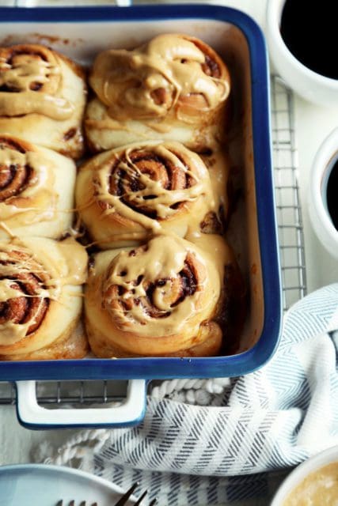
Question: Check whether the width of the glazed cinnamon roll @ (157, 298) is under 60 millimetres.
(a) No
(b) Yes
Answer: a

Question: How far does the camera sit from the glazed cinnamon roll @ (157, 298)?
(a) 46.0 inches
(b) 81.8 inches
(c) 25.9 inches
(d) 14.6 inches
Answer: c

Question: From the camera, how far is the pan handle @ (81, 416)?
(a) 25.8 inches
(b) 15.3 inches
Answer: a

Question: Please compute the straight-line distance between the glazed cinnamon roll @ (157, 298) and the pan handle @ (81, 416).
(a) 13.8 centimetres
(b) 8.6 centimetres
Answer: b

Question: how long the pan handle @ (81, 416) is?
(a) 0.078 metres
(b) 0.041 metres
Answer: a

